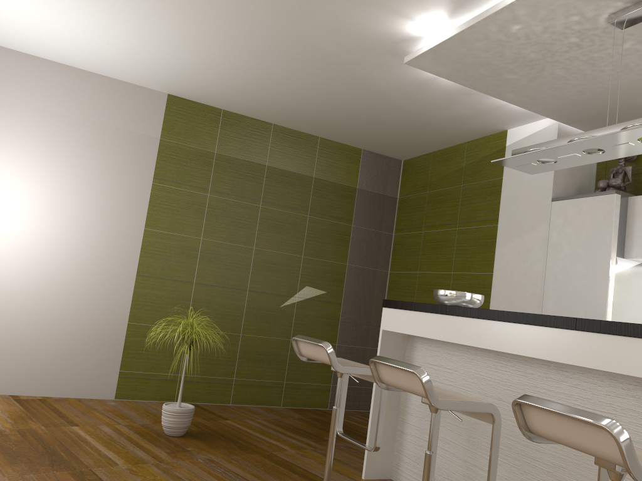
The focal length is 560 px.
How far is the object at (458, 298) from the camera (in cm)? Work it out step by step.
Endpoints: (433, 295), (483, 301)
Real span ≈ 31.9 cm
Span in pixels = sqrt((483 - 433)^2 + (301 - 295)^2) = 50 px
Distance from the camera = focal length * real span / span in pixels = 560 * 31.9 / 50 = 357.3 cm
